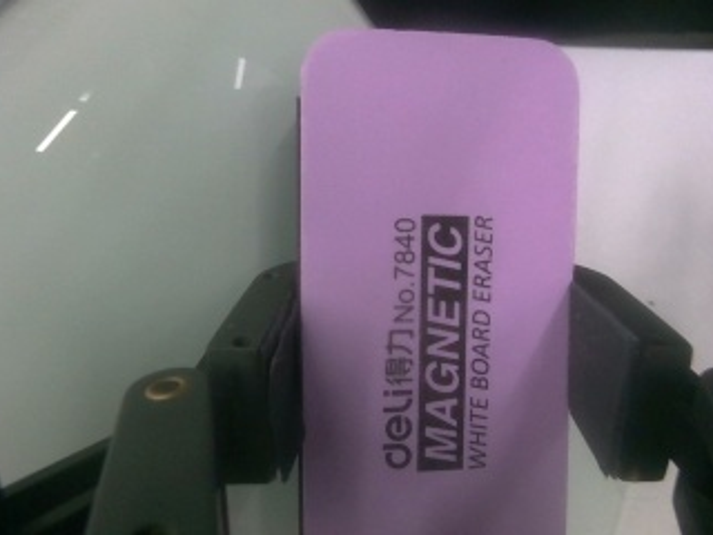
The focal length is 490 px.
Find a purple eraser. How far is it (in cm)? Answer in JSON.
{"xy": [442, 112], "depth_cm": 8.5}
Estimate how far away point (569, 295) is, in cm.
8.9
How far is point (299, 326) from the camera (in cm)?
8.5
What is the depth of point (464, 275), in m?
0.086
